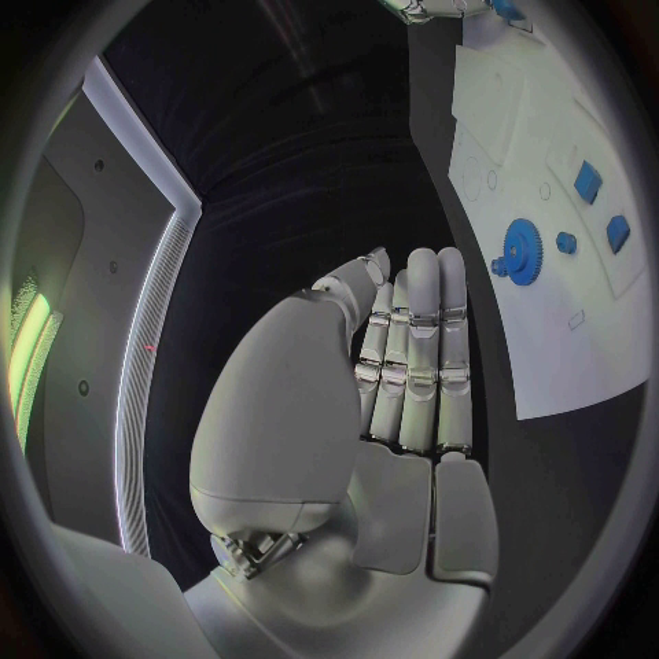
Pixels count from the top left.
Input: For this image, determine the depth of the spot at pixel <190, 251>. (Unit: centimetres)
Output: 124.8
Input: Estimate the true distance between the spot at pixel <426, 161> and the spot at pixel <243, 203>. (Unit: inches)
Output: 48.6
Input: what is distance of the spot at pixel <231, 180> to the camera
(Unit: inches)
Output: 52.2
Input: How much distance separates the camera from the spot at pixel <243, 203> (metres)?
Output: 1.150
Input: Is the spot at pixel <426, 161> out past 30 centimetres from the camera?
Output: yep
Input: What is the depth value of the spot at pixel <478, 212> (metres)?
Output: 0.217
